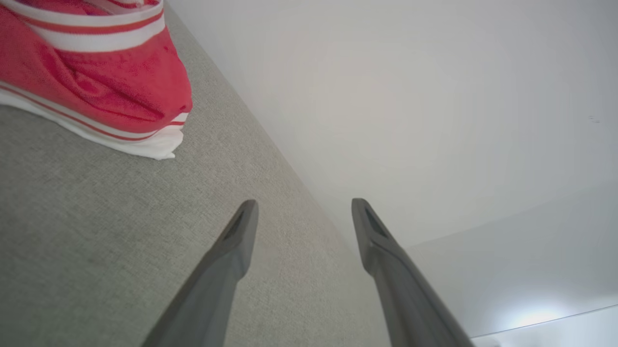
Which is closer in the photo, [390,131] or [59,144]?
[59,144]

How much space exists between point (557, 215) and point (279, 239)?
0.72 meters

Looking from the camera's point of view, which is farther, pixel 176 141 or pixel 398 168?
pixel 398 168

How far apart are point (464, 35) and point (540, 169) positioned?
1.176 feet

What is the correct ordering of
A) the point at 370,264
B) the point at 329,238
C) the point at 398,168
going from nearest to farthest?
1. the point at 370,264
2. the point at 329,238
3. the point at 398,168

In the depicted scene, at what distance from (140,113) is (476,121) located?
0.57 m

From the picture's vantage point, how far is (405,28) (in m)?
0.42

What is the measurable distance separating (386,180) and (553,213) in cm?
42.4

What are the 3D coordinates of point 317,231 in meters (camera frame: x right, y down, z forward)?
(0.018, 0.105, 0.384)

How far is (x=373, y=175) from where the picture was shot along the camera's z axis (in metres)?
0.60

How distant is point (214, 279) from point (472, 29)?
1.727 feet

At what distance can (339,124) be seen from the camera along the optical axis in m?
0.54

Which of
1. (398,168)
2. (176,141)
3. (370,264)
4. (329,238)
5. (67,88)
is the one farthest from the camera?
(398,168)

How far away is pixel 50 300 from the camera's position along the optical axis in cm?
10.7

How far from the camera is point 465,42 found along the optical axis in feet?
1.34

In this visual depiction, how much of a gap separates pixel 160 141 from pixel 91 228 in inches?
3.17

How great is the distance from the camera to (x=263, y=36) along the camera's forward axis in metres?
0.47

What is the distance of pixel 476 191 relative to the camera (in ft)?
1.87

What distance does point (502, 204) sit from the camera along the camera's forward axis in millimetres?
574

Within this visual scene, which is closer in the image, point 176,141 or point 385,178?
point 176,141

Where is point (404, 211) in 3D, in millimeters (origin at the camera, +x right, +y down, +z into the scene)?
(268, 123, 646)

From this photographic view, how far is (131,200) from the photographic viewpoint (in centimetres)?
15.9

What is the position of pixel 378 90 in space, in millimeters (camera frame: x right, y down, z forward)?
(149, -158, 489)
